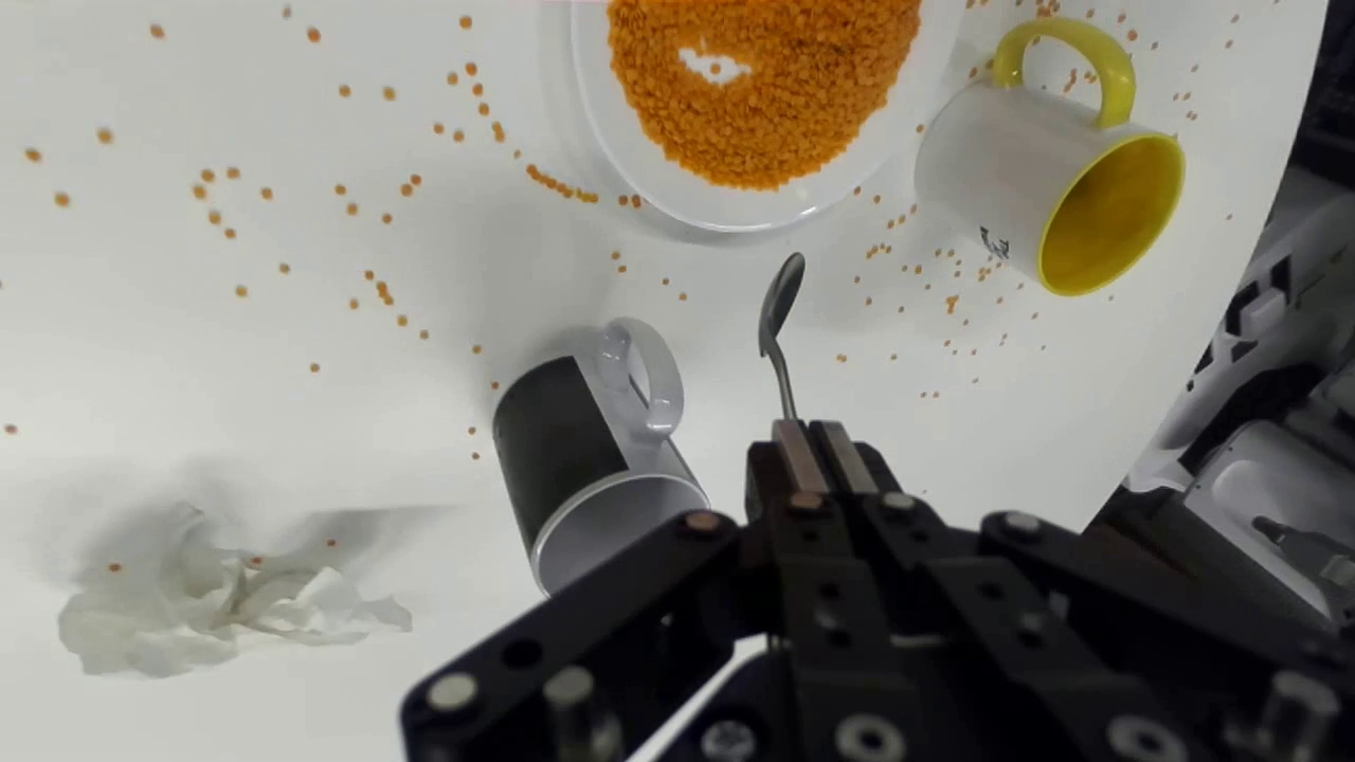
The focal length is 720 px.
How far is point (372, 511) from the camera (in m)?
0.390
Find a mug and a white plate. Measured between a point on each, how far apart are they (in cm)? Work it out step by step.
Mug: at (1051, 178), depth ~ 32.4 cm
White plate: at (726, 210), depth ~ 35.2 cm
Gap in the image plane ~ 14.3 cm
Depth gap = 35.2 - 32.4 = 2.8 cm
Distance = sqrt(gap in the image plane**2 + depth gap**2) = sqrt(14.3**2 + 2.8**2) = 14.6 cm
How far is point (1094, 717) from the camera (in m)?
0.073
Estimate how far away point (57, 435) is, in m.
0.307
